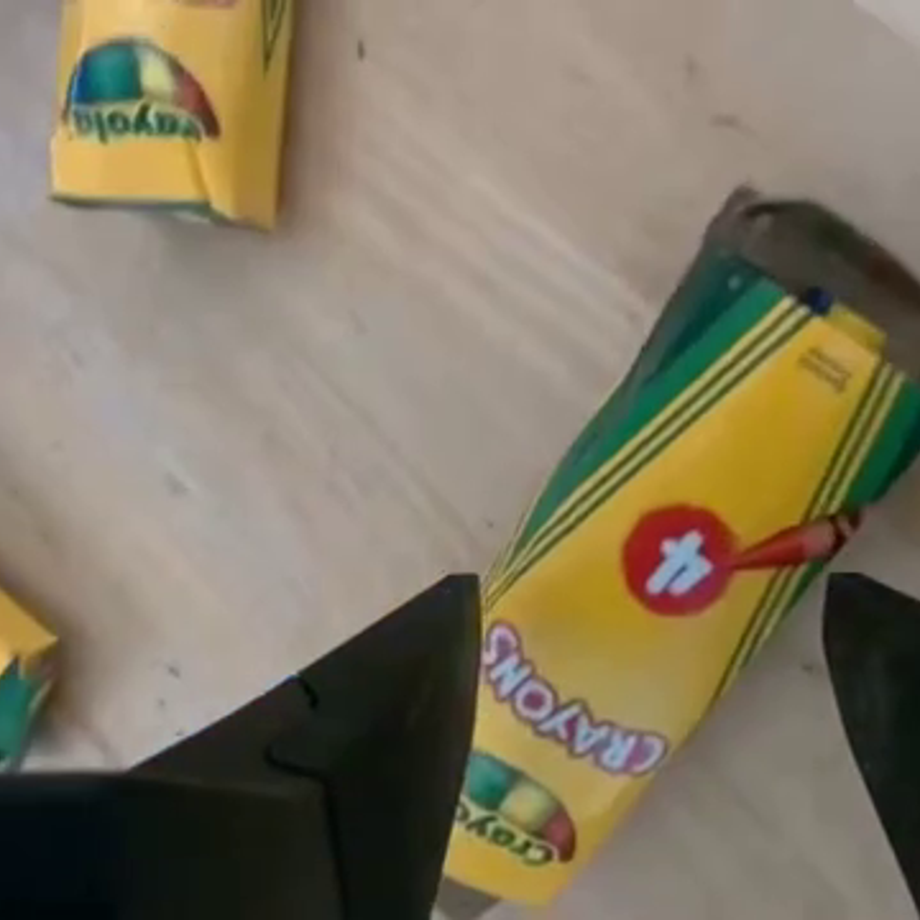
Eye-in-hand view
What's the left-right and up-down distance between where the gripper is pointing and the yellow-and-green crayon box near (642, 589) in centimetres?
I'd say 0.2 cm left and 0.5 cm up.
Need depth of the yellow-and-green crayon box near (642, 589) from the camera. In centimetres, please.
It's 10.5 cm away.
